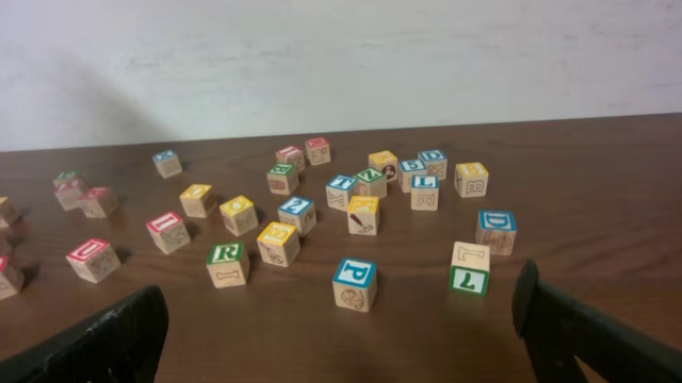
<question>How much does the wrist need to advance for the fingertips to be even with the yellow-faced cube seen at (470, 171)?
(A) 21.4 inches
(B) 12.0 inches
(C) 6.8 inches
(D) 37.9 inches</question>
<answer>(B) 12.0 inches</answer>
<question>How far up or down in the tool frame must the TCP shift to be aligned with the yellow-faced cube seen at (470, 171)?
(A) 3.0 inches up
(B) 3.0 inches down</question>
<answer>(B) 3.0 inches down</answer>
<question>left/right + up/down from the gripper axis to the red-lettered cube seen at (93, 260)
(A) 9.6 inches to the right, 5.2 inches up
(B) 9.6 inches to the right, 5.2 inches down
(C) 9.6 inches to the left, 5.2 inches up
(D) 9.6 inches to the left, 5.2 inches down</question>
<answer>(D) 9.6 inches to the left, 5.2 inches down</answer>
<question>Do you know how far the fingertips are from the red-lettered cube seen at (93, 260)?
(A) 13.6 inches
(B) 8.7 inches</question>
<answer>(A) 13.6 inches</answer>
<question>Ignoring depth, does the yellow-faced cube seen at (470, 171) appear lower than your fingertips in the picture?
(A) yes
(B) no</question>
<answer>(B) no</answer>
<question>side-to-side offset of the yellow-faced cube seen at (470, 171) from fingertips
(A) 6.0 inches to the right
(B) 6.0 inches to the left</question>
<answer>(A) 6.0 inches to the right</answer>
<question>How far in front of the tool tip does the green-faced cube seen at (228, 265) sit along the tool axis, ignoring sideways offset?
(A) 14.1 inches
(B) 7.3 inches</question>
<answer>(B) 7.3 inches</answer>
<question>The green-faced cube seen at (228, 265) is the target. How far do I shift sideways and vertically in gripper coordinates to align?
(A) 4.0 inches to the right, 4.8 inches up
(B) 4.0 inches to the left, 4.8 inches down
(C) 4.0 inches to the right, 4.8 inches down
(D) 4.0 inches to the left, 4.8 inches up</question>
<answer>(B) 4.0 inches to the left, 4.8 inches down</answer>
